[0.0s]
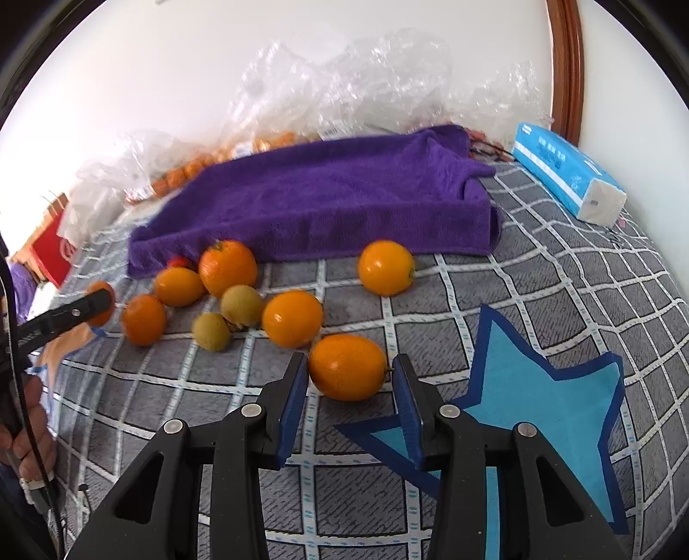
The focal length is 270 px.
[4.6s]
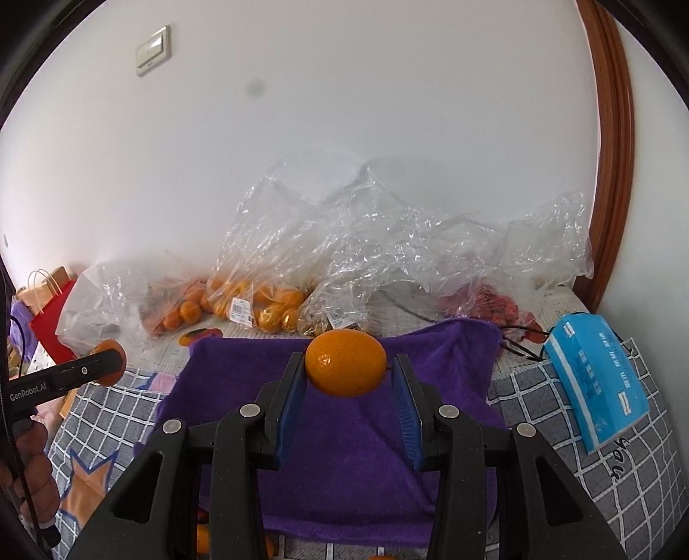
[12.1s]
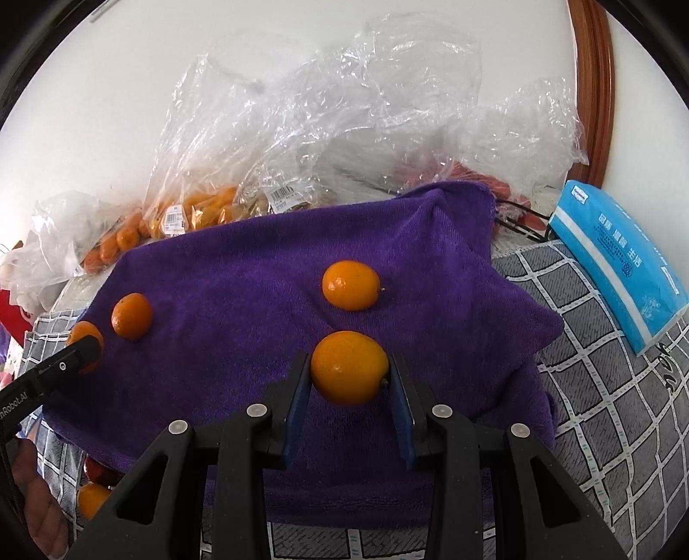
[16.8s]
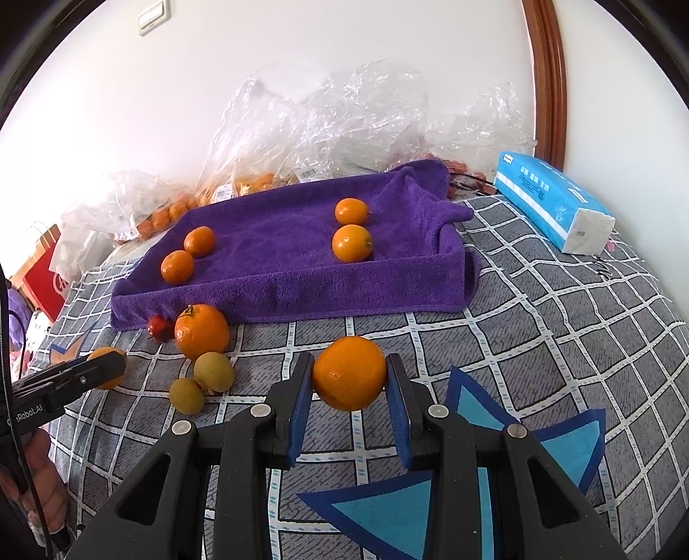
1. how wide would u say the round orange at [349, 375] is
3.2 cm
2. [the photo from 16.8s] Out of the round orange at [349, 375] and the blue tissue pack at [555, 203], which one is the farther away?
the blue tissue pack
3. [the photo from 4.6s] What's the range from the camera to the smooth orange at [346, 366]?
10.3 cm
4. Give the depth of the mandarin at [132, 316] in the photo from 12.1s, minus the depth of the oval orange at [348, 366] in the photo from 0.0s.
5.4 cm
